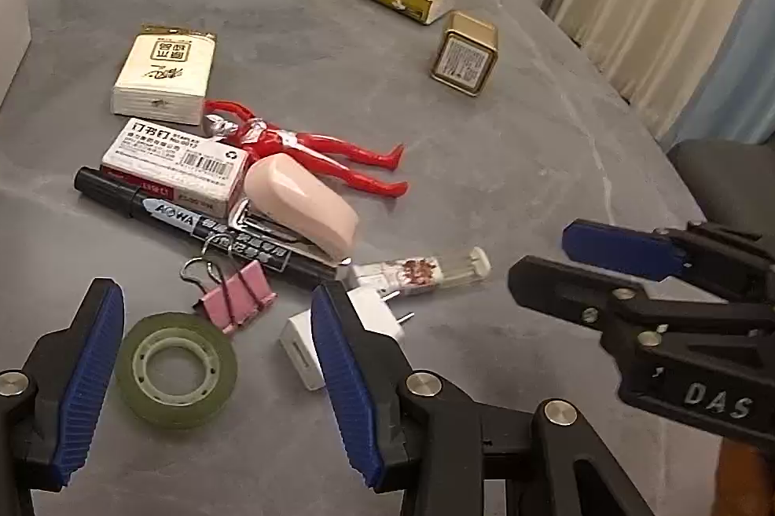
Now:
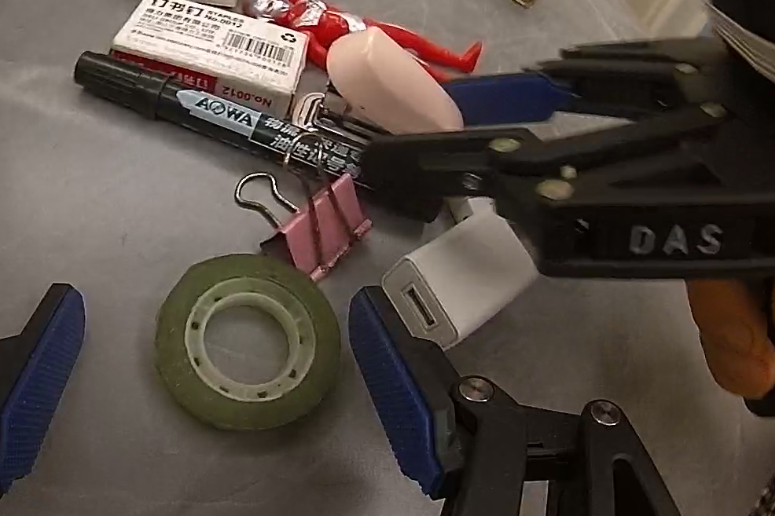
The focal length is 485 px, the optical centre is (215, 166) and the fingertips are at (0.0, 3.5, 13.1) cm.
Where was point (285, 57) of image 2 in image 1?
[225, 171]
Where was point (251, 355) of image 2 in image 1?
[177, 378]
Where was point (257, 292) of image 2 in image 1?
[185, 337]
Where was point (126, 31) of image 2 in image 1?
[111, 152]
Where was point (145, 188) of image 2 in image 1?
[120, 266]
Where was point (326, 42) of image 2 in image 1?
[264, 155]
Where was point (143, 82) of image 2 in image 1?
[121, 191]
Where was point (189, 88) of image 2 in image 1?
[153, 196]
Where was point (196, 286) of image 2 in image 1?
[144, 331]
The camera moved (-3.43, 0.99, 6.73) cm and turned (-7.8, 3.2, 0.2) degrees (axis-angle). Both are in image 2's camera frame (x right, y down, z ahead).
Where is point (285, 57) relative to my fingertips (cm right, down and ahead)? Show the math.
Same point in image 1: (225, 171)
Lens distortion: small
Without the rotation = (225, 171) rotated by (7.8, -3.2, -0.2) degrees = (198, 105)
Shift in x = 198 − 285 = -87 px
Pixels from centre = 198 − 215 = -17 px
Depth = (focal length × move right − pixels from centre × move ahead) ÷ shift = (485 × (-3.43) − (-17) × 6.73) ÷ (-87) = (-1663.55 − (-114.41)) ÷ (-87) = -1549.14 ÷ (-87) = 17.8 cm
Right of the camera = (x − centre x) × depth ÷ focal length = (285 − 215) × 17.8 ÷ 485 = 2.6 cm
Down from the camera = (y − centre y) × depth ÷ focal length = (57 − 166) × 17.8 ÷ 485 = -4.0 cm
From the fingertips = (right, down, depth) − fingertips = (2.6, -4.0, 17.8) − (0.0, 3.5, 13.1) = (2.6, -7.5, 4.7) cm
Is that point where the fingertips would close? no
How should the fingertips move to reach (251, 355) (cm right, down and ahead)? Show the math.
Same point in image 1: (177, 378)
Lens distortion: small
Without the rotation = (177, 378) rotated by (7.8, -3.2, -0.2) degrees = (153, 304)
Shift in x = 153 − 251 = -98 px
Pixels from centre = 153 − 215 = -62 px
Depth = (focal length × move right − pixels from centre × move ahead) ÷ shift = (485 × (-3.43) − (-62) × 6.73) ÷ (-98) = (-1663.55 − (-417.26)) ÷ (-98) = -1246.29 ÷ (-98) = 12.7 cm
Right of the camera ≈ 1.0 cm
Down from the camera ≈ 5.3 cm
From the fingertips = (right, down, depth) − fingertips = (1.0, 5.3, 12.7) − (0.0, 3.5, 13.1) = (1.0, 1.8, -0.4) cm
Is that point where the fingertips would close? maybe
